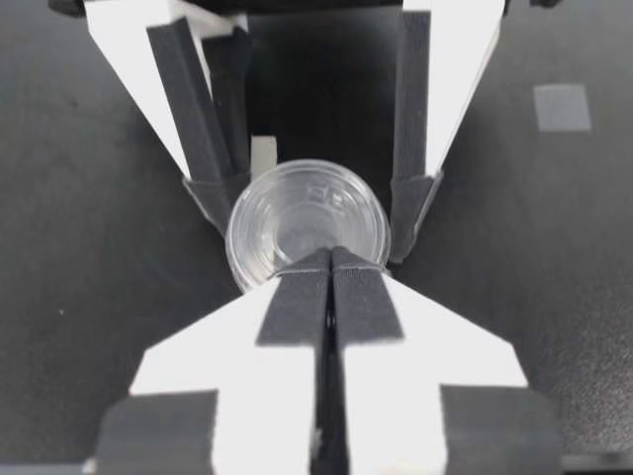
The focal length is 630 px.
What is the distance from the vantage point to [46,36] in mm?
227

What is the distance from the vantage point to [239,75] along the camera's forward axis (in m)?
0.192

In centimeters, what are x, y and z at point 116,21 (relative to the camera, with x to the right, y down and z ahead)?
(-5.3, -5.1, 15.1)

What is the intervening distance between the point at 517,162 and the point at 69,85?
0.157m

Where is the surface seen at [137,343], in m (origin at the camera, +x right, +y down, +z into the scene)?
(-0.060, 0.033, 0.192)

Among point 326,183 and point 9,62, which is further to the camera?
point 9,62

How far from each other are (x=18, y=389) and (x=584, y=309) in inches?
6.82

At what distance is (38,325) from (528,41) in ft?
0.627

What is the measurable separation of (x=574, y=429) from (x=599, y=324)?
3.3cm

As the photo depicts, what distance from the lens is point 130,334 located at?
19.2cm

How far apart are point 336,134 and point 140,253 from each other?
75 millimetres

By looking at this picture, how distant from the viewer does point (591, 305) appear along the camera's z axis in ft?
0.645

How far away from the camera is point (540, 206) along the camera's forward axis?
20.7cm

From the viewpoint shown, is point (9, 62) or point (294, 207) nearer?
point (294, 207)

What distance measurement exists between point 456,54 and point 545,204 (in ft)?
0.277

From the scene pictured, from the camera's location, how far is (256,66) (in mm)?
222

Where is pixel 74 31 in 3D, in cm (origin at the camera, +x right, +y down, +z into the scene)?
(-9.5, -7.4, 22.8)

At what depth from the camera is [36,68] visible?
22.3 cm

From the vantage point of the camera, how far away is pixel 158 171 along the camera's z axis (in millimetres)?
210

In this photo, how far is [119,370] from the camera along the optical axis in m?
0.189
